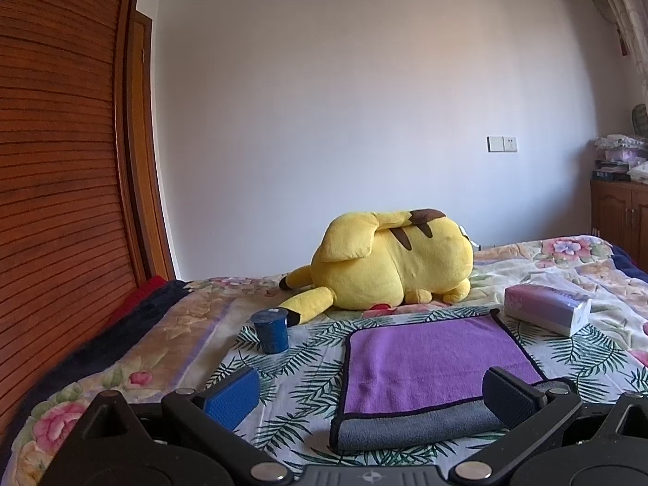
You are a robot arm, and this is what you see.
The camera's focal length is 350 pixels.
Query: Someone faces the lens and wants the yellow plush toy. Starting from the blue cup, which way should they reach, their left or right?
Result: Left
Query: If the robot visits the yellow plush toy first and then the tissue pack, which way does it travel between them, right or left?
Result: Right
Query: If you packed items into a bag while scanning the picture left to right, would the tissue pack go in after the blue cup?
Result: Yes
